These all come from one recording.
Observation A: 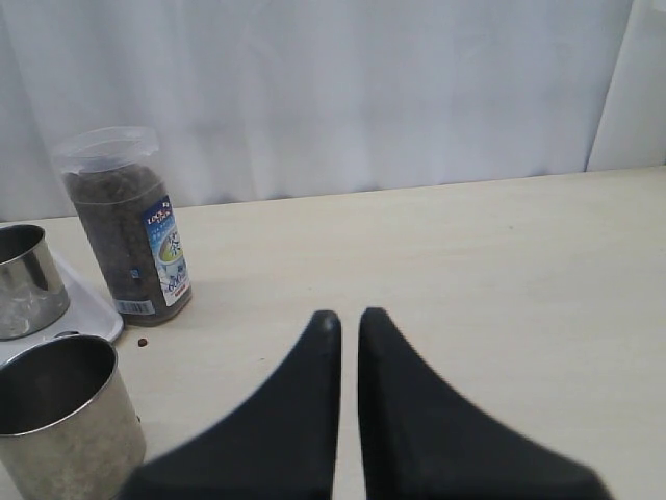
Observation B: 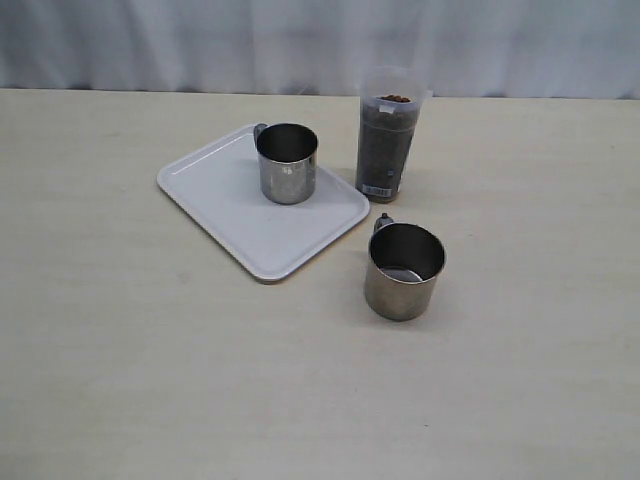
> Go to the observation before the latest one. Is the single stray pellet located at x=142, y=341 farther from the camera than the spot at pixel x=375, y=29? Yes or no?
no
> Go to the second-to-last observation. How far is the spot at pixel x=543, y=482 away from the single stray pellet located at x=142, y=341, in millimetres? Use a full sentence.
The 3D distance between the spot at pixel x=543, y=482 and the single stray pellet located at x=142, y=341 comes to 453 millimeters.
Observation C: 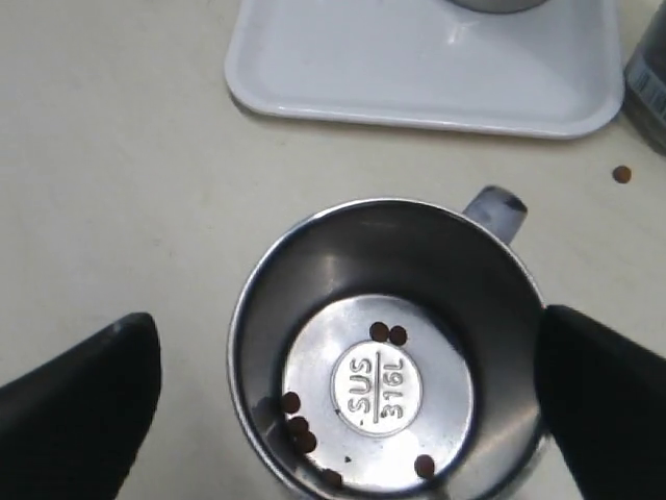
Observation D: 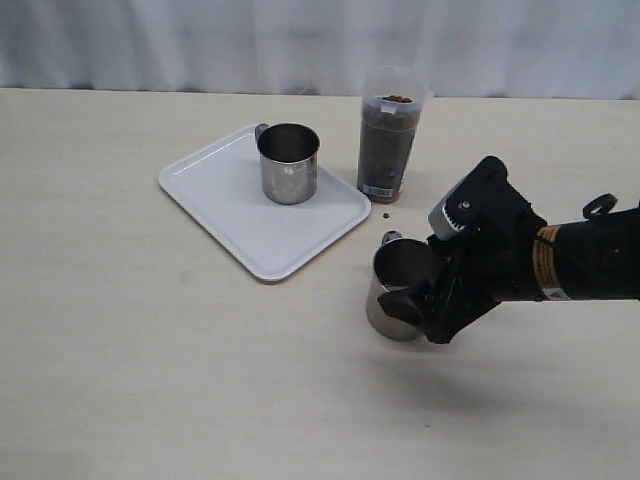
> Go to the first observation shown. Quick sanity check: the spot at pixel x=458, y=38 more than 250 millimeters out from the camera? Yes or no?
yes
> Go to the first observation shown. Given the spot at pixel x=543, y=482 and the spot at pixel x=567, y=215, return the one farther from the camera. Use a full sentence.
Ranking the spot at pixel x=543, y=482 and the spot at pixel x=567, y=215 by depth, the farther comes out as the spot at pixel x=567, y=215.
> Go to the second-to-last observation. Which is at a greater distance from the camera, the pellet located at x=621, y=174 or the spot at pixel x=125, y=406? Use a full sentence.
Between the pellet located at x=621, y=174 and the spot at pixel x=125, y=406, the object deeper in the scene is the pellet located at x=621, y=174.
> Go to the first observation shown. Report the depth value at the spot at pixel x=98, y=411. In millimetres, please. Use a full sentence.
The estimated depth of the spot at pixel x=98, y=411 from the camera is 297 millimeters.
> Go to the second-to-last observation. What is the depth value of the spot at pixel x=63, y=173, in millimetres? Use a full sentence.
Relative to the camera, the spot at pixel x=63, y=173 sits at a depth of 249 millimeters.
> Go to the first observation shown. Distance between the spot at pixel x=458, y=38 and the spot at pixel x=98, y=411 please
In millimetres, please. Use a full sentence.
The segment joining the spot at pixel x=458, y=38 and the spot at pixel x=98, y=411 has a length of 538 millimeters.
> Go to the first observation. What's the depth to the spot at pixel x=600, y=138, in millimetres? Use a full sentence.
The camera is separated from the spot at pixel x=600, y=138 by 680 millimeters.
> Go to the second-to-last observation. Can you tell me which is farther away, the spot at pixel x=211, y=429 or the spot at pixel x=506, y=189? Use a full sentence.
In terms of distance to the camera, between the spot at pixel x=211, y=429 and the spot at pixel x=506, y=189 the larger belongs to the spot at pixel x=506, y=189.
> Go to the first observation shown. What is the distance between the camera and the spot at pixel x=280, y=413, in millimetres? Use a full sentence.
The distance from the camera to the spot at pixel x=280, y=413 is 73 millimeters.
